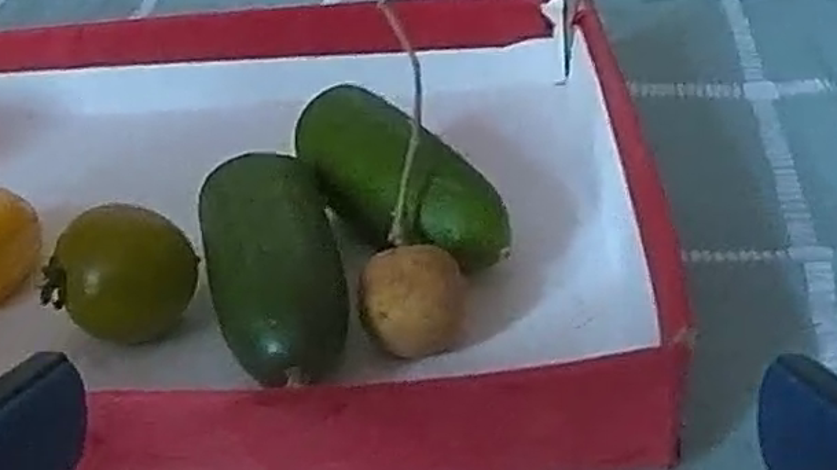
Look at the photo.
Is the width of the green round fruit at <121, 271> under 0.051 m?
yes
So in this shot, is the green round fruit at <121, 271> right or left of the brown stemmed fruit at <408, 298>?
left
